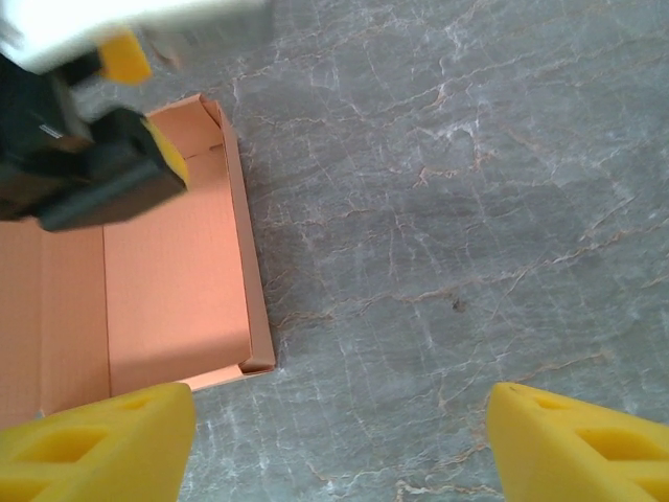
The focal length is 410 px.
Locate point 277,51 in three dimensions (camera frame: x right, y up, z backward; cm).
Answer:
(-4.3, 13.6, -28.3)

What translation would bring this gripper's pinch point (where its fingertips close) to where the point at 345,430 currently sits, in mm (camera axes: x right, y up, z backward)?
(3, -56, -110)

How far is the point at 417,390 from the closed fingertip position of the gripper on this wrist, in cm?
12.1

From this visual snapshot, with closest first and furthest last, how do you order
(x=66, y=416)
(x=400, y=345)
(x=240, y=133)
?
1. (x=66, y=416)
2. (x=400, y=345)
3. (x=240, y=133)

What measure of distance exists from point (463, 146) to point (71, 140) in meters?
0.191

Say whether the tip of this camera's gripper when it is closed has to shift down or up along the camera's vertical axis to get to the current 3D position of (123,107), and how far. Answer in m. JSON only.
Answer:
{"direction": "up", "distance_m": 0.087}

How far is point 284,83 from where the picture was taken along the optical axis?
0.273m

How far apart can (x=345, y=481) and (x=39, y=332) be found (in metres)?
0.171

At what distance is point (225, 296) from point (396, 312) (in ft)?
0.322

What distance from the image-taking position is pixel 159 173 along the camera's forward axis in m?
0.156

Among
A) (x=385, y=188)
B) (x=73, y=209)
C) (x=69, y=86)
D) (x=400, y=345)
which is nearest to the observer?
(x=69, y=86)

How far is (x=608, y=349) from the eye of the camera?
0.625 ft

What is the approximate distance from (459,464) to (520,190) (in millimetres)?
142

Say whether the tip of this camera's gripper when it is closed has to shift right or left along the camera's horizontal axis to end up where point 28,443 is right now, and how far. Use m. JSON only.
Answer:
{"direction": "left", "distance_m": 0.051}

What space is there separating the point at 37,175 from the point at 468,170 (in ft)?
0.650

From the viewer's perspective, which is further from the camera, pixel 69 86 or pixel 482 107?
pixel 482 107

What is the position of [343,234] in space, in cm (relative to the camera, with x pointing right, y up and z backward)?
(0.3, 0.7, -23.4)

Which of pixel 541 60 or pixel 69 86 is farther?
pixel 541 60

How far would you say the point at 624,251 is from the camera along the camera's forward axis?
202mm

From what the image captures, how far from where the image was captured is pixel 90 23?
121 millimetres

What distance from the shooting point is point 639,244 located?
0.201m

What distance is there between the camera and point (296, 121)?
0.861 ft

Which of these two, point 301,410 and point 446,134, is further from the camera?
point 446,134

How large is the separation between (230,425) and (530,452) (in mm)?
177

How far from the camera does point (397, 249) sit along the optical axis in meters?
0.225

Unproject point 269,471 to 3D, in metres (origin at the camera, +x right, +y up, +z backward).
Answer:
(-0.035, -0.112, -0.204)

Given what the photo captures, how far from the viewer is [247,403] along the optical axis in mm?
216
